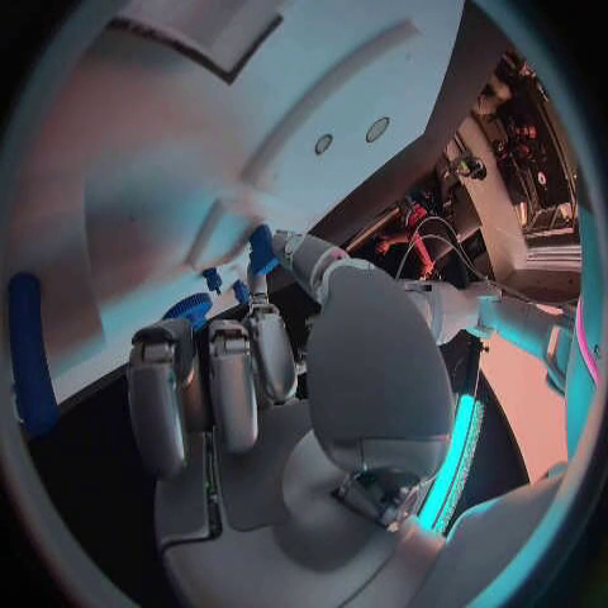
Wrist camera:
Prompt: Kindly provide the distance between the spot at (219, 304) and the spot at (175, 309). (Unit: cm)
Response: 12

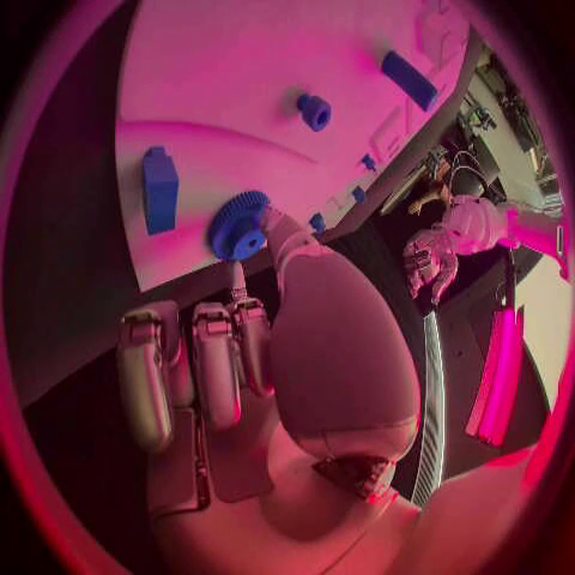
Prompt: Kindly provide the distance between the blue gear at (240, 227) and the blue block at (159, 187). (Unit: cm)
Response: 7

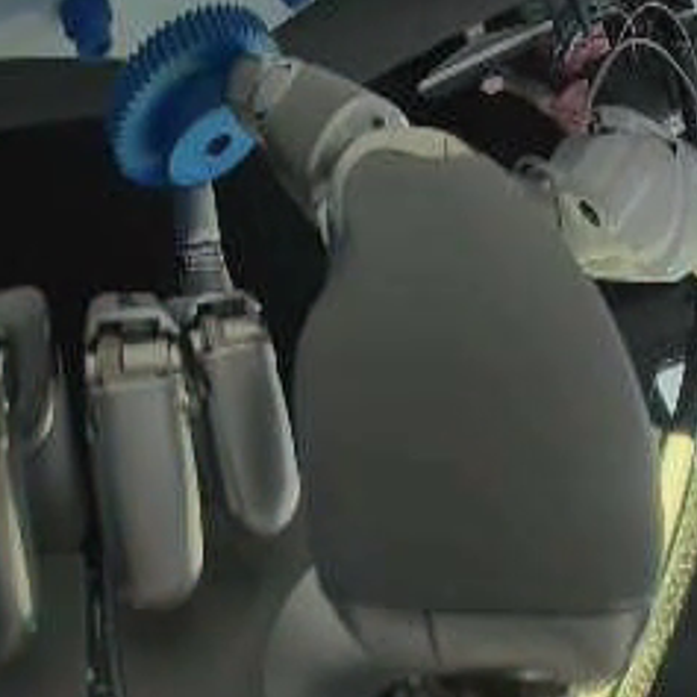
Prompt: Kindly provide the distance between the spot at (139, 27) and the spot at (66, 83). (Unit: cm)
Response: 6

